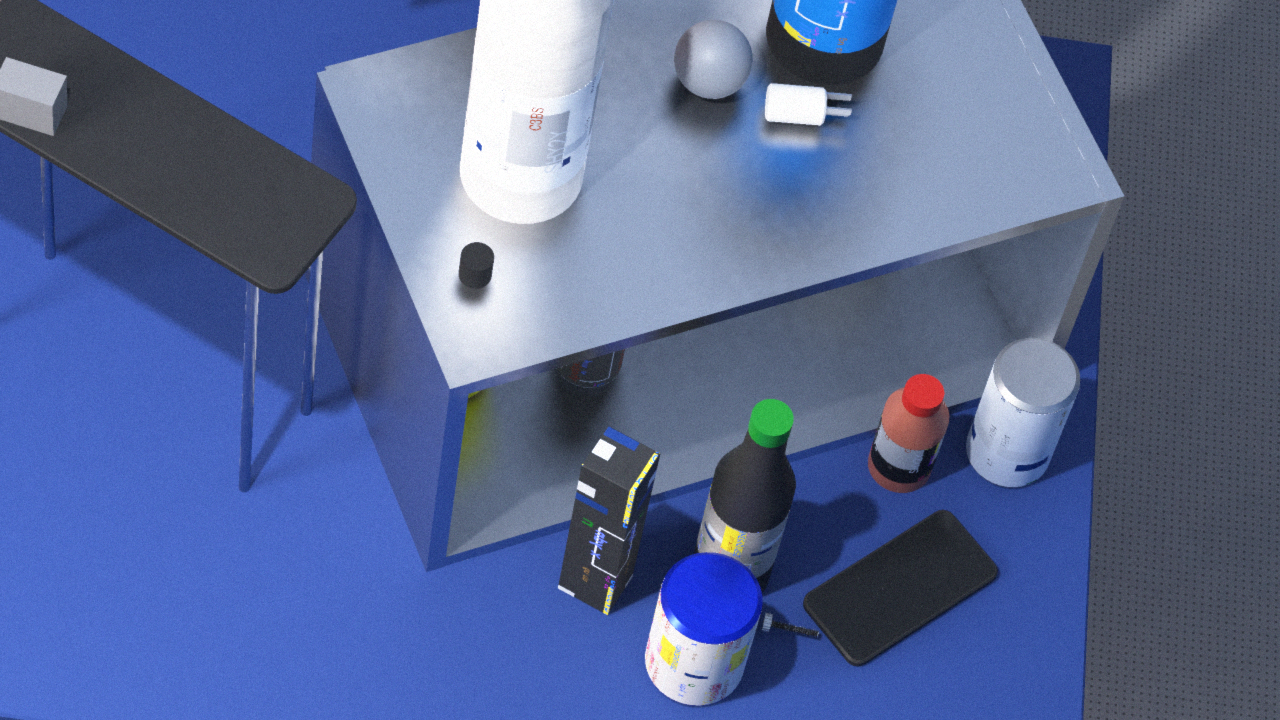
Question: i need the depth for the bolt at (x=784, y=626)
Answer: 2.88 metres

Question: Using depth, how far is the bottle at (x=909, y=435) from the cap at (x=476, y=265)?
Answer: 0.40 metres

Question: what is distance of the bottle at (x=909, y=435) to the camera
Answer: 2.89 metres

